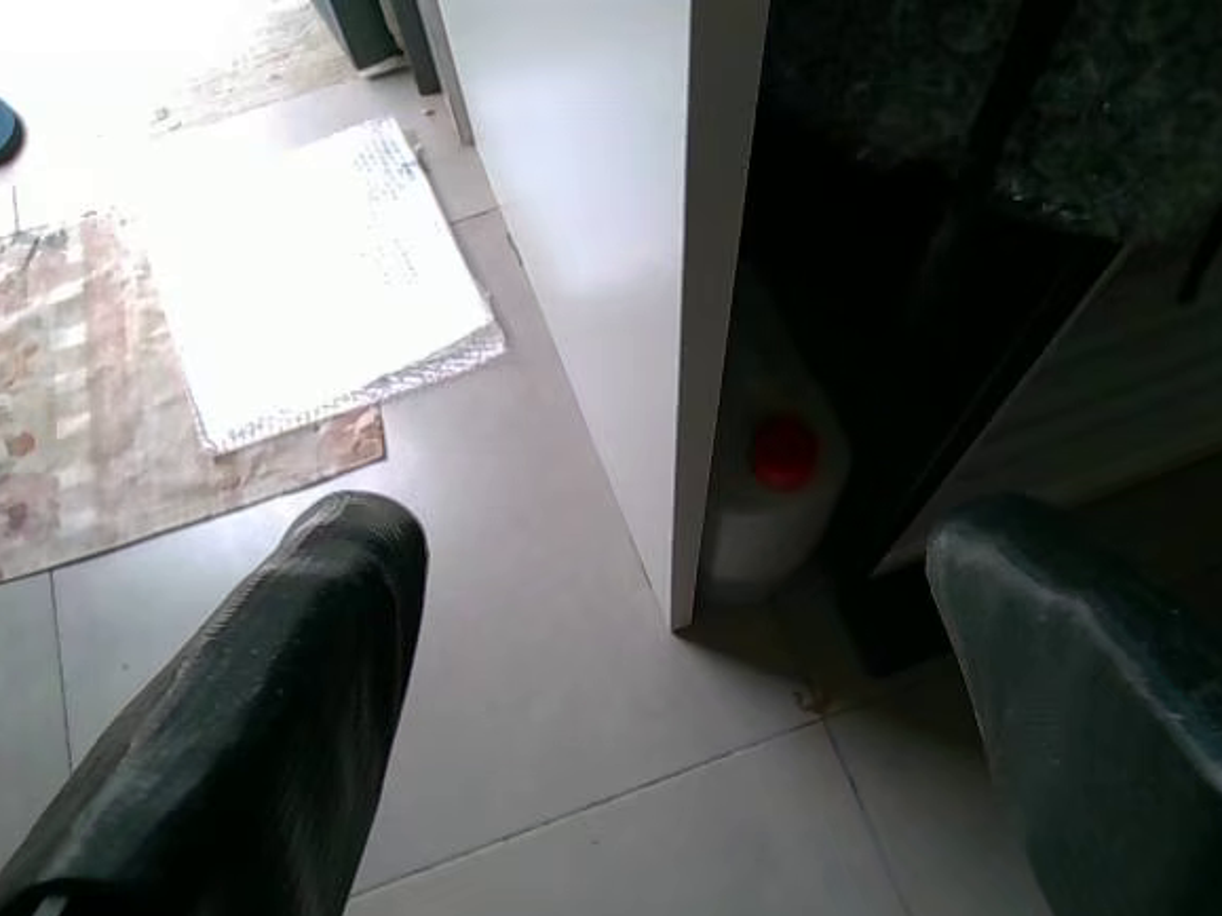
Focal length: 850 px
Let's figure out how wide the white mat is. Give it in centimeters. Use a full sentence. The true width of the white mat is 29.8 cm.
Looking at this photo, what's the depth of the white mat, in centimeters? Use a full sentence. The z-distance from the camera to the white mat is 85.8 cm.
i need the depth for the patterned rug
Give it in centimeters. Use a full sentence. The distance between the camera and the patterned rug comes out to 82.3 cm.
